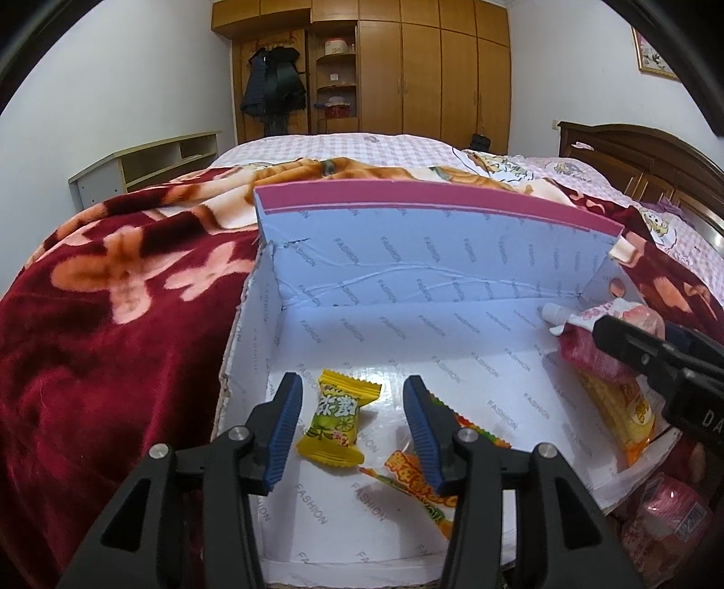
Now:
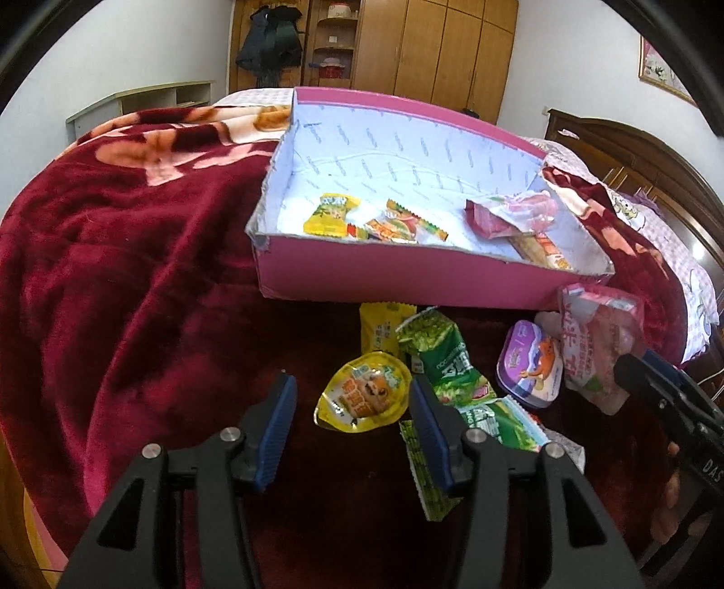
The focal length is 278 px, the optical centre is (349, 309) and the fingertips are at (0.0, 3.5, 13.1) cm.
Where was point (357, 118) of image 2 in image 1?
[364, 222]
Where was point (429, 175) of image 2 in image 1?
[476, 285]
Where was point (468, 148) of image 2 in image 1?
[530, 242]
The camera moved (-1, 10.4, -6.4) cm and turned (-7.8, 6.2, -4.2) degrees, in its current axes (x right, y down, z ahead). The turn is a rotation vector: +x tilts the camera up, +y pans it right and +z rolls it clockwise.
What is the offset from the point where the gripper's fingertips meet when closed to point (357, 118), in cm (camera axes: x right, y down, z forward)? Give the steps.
Match in image 1: (364, 222)
Lens distortion: too large to triangulate
Depth ≈ 20.6 cm
Right of the camera ≈ 0.7 cm
Down from the camera ≈ -17.1 cm
From the fingertips = (right, down, depth) − fingertips = (0.7, -17.1, 20.6) − (0.0, 3.5, 13.1) = (0.7, -20.6, 7.5) cm
Between the fingers? no
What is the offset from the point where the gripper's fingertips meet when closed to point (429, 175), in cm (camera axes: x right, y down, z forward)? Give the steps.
Match in image 1: (476, 285)
Lens distortion: too large to triangulate
Depth ≈ 26.0 cm
Right of the camera ≈ 8.4 cm
Down from the camera ≈ -14.2 cm
From the fingertips = (right, down, depth) − fingertips = (8.4, -14.2, 26.0) − (0.0, 3.5, 13.1) = (8.4, -17.7, 12.9) cm
Between the fingers? no
